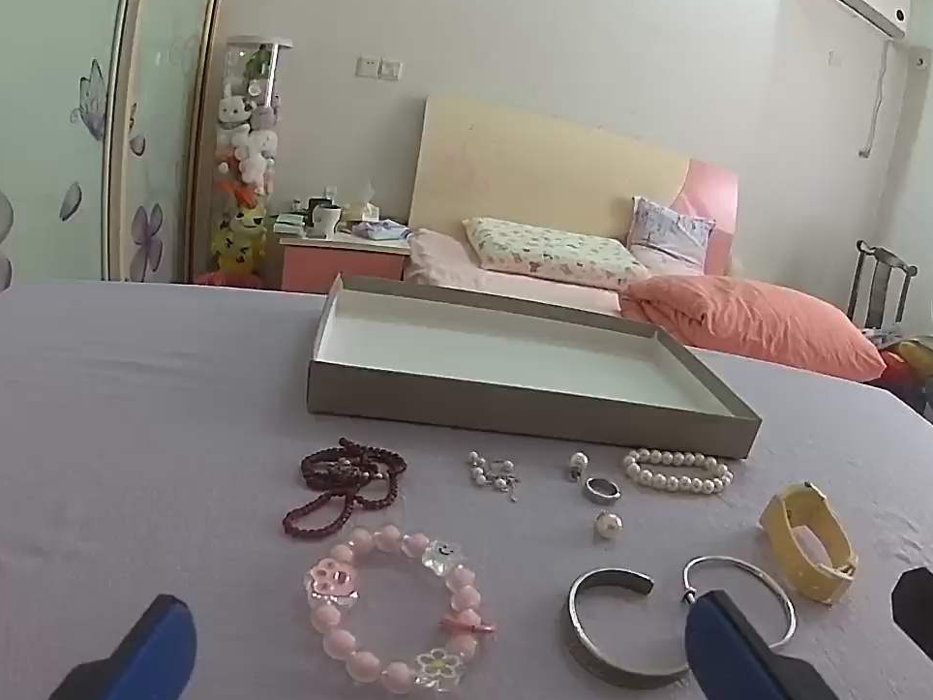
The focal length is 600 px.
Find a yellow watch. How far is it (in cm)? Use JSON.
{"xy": [797, 505], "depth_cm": 32.6}
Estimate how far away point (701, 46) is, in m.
2.072
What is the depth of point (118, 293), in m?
0.505
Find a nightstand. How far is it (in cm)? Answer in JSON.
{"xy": [313, 260], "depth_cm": 202.2}
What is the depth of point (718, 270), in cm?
249.2
